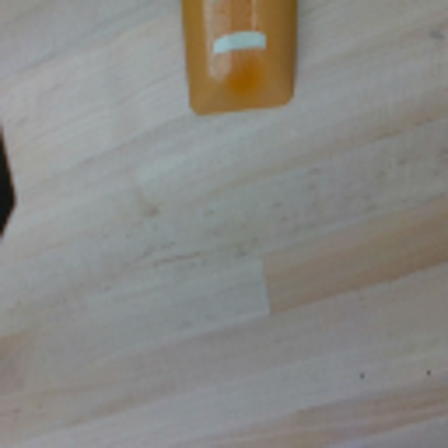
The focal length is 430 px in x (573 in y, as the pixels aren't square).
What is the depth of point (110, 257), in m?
0.25
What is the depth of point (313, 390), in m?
0.30
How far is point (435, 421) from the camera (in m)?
0.32
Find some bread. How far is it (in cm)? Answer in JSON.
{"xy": [243, 54], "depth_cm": 17.5}
